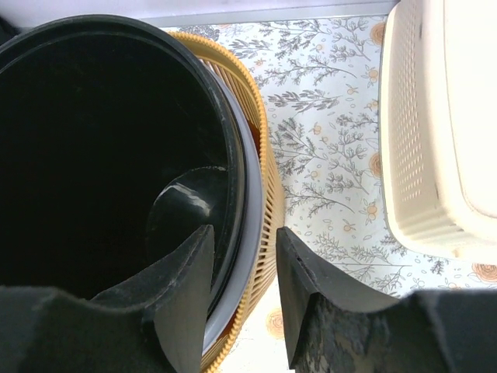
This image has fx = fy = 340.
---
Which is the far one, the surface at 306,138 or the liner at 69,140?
surface at 306,138
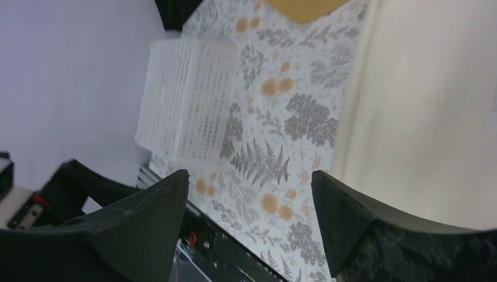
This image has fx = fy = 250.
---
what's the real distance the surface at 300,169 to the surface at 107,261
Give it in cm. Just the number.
42.9
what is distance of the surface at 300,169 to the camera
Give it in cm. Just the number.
47.5
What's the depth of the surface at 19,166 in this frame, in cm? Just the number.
60.6
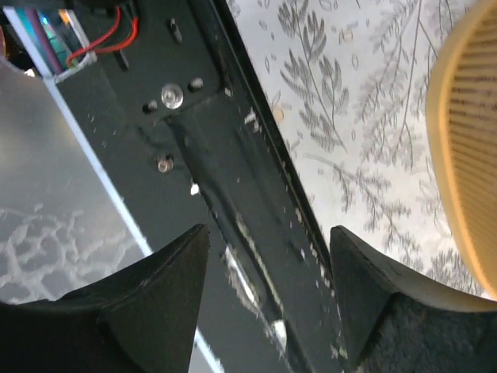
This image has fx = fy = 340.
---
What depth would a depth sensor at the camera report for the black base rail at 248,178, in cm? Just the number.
25.0
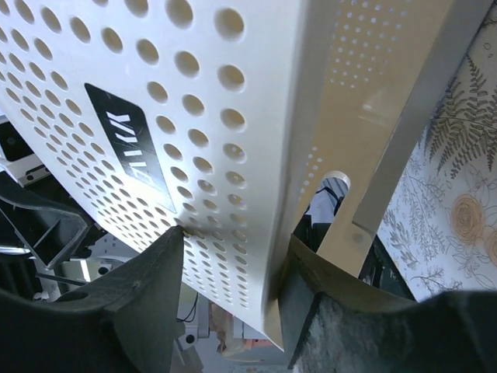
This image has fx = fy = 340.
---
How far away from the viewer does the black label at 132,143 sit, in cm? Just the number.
11.0
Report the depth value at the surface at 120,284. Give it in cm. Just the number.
8.0
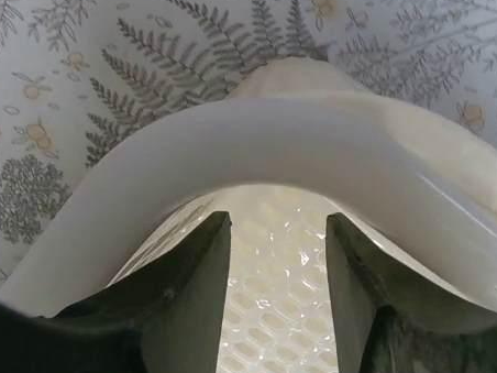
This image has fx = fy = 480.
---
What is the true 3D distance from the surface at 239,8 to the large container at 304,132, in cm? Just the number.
10.5
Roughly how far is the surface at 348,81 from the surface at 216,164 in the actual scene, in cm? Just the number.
11.4
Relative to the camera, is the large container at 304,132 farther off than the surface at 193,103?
No
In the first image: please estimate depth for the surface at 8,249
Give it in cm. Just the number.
27.6
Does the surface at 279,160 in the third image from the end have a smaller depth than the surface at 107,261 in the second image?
No
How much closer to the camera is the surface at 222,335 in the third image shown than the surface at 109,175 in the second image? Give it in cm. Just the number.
48.3
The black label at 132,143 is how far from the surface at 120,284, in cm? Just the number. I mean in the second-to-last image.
4.9
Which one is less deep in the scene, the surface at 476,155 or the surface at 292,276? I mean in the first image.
surface at 292,276
